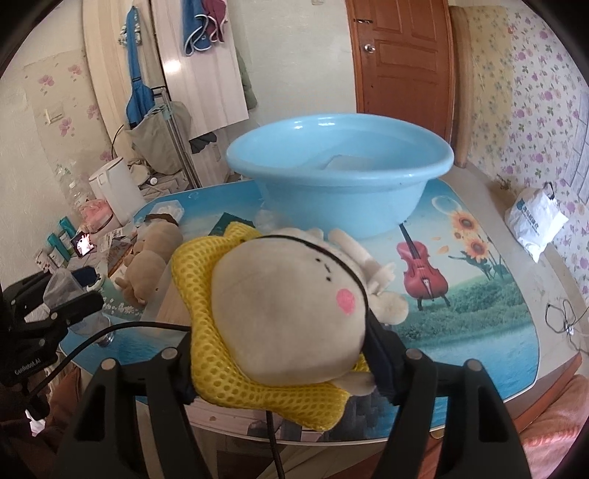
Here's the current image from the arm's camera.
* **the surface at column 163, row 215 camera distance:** 27.1 centimeters.
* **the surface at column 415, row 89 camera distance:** 119.7 centimeters.
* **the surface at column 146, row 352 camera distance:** 16.1 centimeters.
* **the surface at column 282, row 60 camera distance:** 111.0 centimeters.
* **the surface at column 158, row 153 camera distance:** 71.9 centimeters.
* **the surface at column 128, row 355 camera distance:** 15.8 centimeters.
